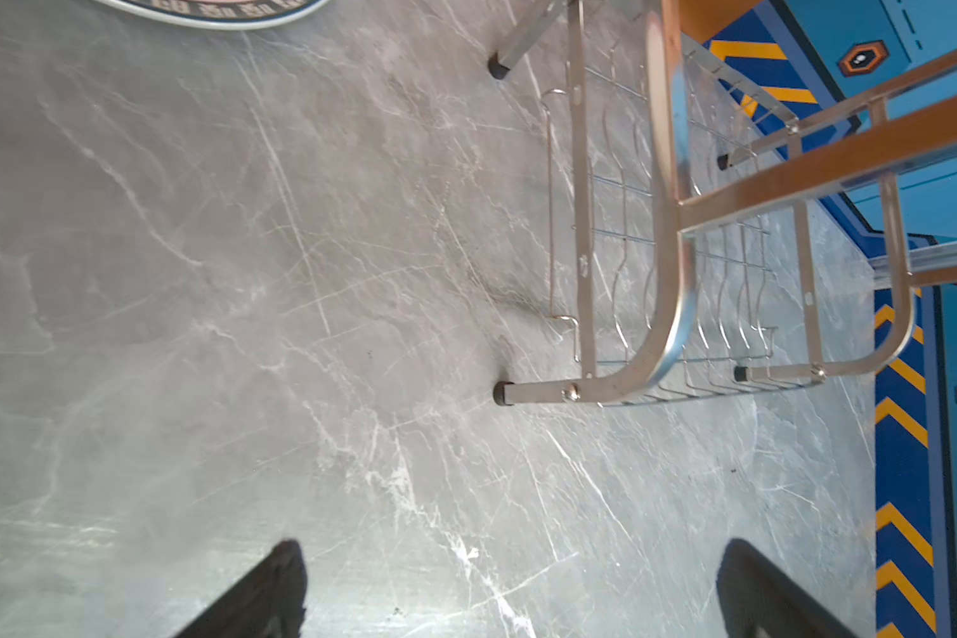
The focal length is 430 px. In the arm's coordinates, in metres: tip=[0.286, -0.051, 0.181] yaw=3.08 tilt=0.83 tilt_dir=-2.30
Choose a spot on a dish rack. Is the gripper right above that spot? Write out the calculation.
Dish rack: pixel (672, 277)
Spot straight below the gripper: (334, 465)
Error right in the picture ~ 0.095 m
Error up in the picture ~ 0.080 m
Picture right, in the arm's axes = (cos(yaw), sin(yaw)) = (cos(3.08), sin(3.08)) = (-0.998, 0.062)
Picture up, in the arm's axes = (-sin(yaw), cos(yaw)) = (-0.062, -0.998)
Move = error right * picture right + error up * picture up = 0.095 * (-0.998, 0.062) + 0.080 * (-0.062, -0.998) = (-0.100, -0.074) m
Goal = tip + move = (0.286, -0.051) + (-0.100, -0.074) = (0.186, -0.125) m
Distance to move = sqrt((-0.100)**2 + (-0.074)**2) = 0.124 m
Lined up (within 0.02 m)? 0.124 >= 0.02, so no
